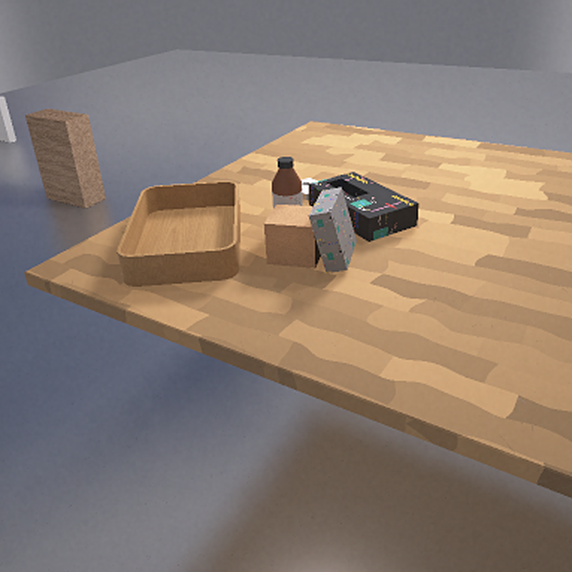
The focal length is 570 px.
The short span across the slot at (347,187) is 4.0 centimeters.
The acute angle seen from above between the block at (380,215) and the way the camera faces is 28 deg.
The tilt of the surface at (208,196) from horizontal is 90 deg.
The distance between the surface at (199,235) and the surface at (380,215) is 35.2 centimeters.
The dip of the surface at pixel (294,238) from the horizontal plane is 90 deg.
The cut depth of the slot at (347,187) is 2.6 centimeters.
